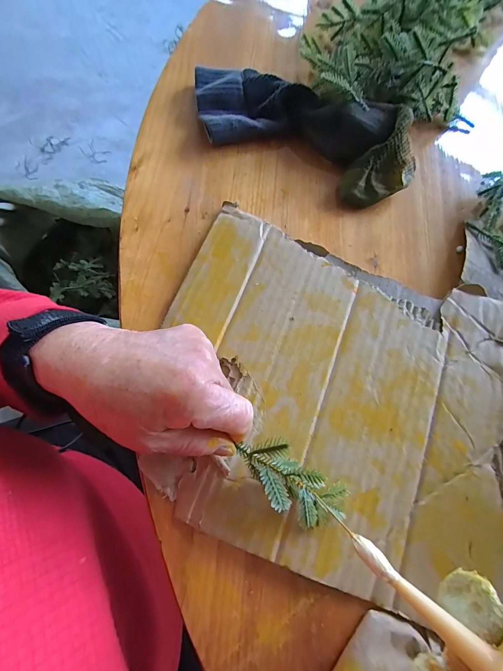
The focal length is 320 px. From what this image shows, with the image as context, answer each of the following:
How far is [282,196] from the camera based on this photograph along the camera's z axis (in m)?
0.303

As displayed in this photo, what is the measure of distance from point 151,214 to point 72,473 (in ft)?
0.712

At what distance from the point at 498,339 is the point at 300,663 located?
26.3 cm

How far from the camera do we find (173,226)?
28.3 centimetres

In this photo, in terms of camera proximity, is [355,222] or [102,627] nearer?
[102,627]

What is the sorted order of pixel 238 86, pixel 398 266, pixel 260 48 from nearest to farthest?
1. pixel 398 266
2. pixel 238 86
3. pixel 260 48

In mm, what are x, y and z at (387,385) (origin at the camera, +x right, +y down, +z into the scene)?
(103, 38, 242)

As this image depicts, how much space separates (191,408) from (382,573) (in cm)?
12.7

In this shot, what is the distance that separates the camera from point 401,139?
29.0 cm

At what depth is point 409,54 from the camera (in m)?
0.308

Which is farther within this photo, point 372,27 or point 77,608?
point 372,27

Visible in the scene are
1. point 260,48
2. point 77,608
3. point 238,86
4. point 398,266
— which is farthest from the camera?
point 260,48

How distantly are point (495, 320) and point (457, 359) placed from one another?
4.8cm

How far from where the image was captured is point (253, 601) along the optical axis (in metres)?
0.199

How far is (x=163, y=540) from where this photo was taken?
205mm

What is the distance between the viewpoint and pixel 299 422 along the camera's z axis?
23.0 centimetres

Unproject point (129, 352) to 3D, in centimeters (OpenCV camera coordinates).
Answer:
(-6.7, 0.9, 17.7)

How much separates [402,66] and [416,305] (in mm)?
236

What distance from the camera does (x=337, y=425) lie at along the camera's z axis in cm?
23.1

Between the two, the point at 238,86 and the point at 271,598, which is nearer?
the point at 271,598

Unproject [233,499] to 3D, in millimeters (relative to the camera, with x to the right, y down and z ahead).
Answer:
(-12, 107, 210)

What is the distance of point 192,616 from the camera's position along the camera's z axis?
19.4cm

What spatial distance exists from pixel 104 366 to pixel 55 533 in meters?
0.111
